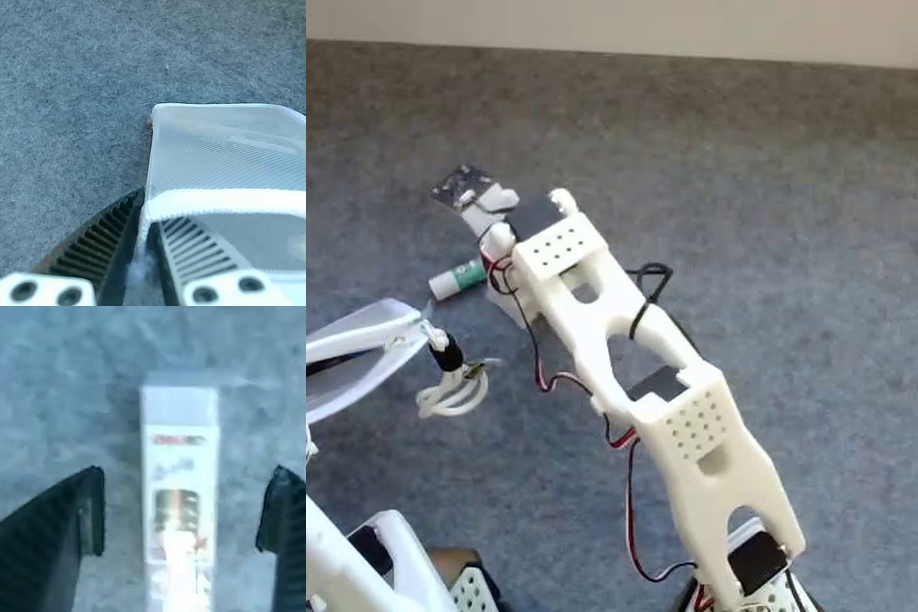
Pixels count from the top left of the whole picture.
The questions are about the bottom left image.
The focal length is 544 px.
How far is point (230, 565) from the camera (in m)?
0.144
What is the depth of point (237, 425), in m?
0.133
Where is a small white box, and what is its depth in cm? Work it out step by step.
Position in the image: (179, 455)
Edge pixels: (143, 502), (217, 502)
Size in pixels = 217 − 143 = 74 px
Actual size ≈ 1.6 cm
Distance = focal length × actual size ÷ size in pixels = 544 × 1.6 ÷ 74 = 11.8 cm
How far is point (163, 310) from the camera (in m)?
0.125
